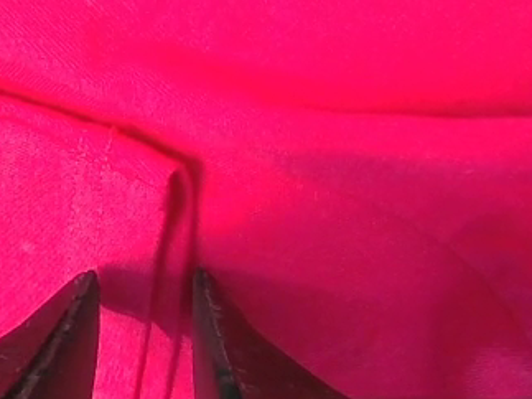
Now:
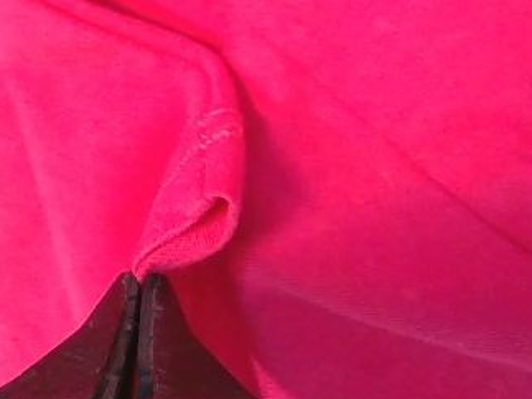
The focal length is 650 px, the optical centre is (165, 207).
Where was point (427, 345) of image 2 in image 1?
hidden
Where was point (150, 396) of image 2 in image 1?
on the gripper
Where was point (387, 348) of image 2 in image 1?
hidden
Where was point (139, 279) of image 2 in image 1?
on the gripper
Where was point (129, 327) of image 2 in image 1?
on the gripper
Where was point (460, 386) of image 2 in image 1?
out of view
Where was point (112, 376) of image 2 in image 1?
on the gripper
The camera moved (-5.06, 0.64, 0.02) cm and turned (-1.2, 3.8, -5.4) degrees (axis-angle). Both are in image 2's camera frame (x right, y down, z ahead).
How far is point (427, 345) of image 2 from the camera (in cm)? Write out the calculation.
In image 1: hidden, so can't triangulate
Depth ~ 15.1 cm
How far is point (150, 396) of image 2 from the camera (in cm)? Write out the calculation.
In image 1: it moves with the camera, so can't triangulate
Depth ~ 8.0 cm
